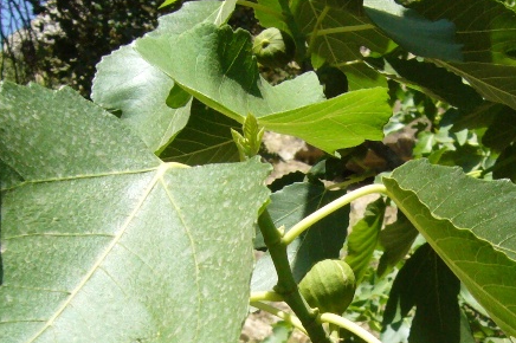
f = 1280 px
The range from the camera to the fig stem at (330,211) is 51 centimetres.
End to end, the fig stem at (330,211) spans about 4 centimetres.
